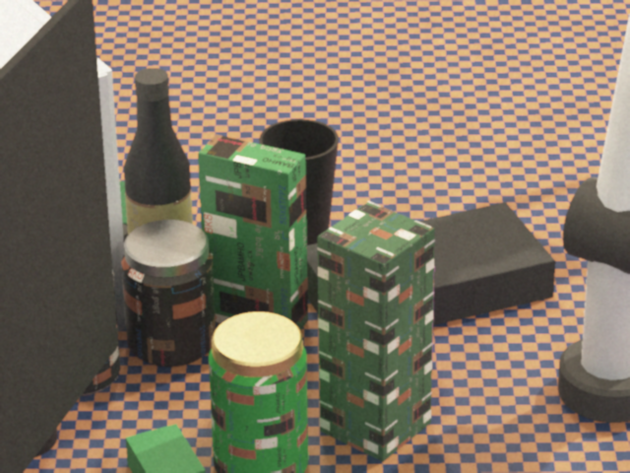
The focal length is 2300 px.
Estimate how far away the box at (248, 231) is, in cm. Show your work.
Actual size ≈ 9.1 cm
Opposite edges: (205, 232), (305, 231)
Size in pixels = sqrt((305 - 205)^2 + (232 - 231)^2) = 100 px
Distance = focal length * actual size / size in pixels = 2300 * 9.1 / 100 = 209.3 cm
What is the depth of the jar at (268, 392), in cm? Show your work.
Actual size ≈ 7.9 cm
Opposite edges: (210, 393), (307, 392)
Size in pixels = sqrt((307 - 210)^2 + (393 - 392)^2) = 97 px
Distance = focal length * actual size / size in pixels = 2300 * 7.9 / 97 = 187.3 cm
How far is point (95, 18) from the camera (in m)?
2.610
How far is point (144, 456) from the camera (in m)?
1.899
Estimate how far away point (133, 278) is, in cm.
200.6
